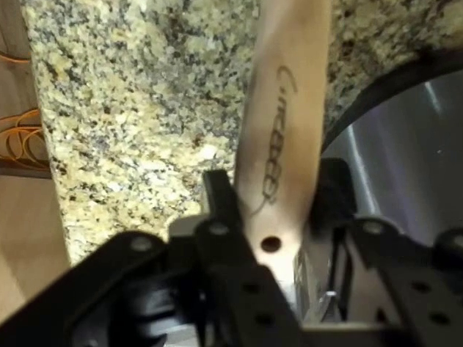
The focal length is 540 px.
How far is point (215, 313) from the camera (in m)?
0.101
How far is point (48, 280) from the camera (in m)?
1.432
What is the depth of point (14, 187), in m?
1.689
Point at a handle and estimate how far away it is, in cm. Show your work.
Location: (284, 111)
Edge pixels: (251, 80), (325, 91)
Apparent span = sqrt((325 - 251)^2 + (91 - 80)^2) = 75 px
Actual span: about 2.1 cm
Depth = focal length * actual span / apparent span = 540 * 2.1 / 75 = 15.1 cm
